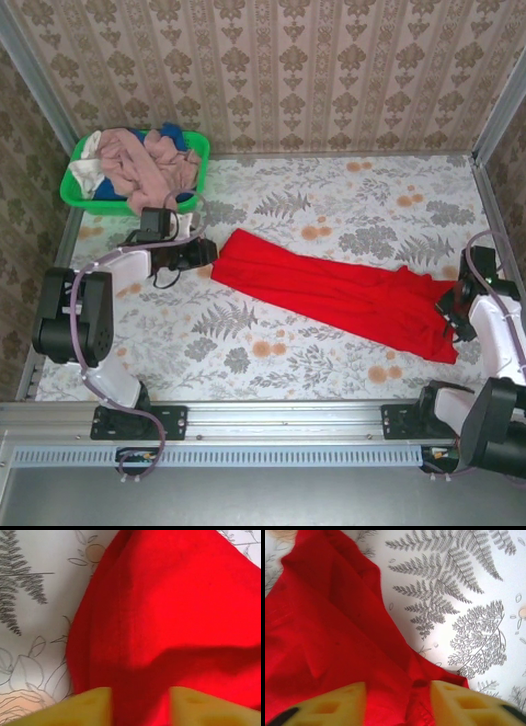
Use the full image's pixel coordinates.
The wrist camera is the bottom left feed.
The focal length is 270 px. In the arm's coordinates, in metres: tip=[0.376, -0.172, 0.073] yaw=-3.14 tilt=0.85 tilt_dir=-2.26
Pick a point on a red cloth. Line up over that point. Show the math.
Red cloth: pixel (202, 608)
Spot straight below the gripper: (96, 687)
Gap right in the picture ≈ 0.084 m
Gap up in the picture ≈ 0.044 m
Picture right, in the arm's axes = (cos(yaw), sin(yaw)) = (cos(-3.14), sin(-3.14)) = (-1.000, -0.002)
Picture up, in the arm's axes = (-sin(yaw), cos(yaw)) = (0.002, -1.000)
Move = gap right × picture right + gap up × picture up = 0.084 × (-1.000, -0.002) + 0.044 × (0.002, -1.000) = (-0.084, -0.044) m
New position = tip + move = (0.376, -0.172) + (-0.084, -0.044) = (0.292, -0.216) m
Length of the move = √((-0.084)² + (-0.044)²) = 0.095 m
Already lined up (within 0.02 m)? 0.095 ≥ 0.02, so no
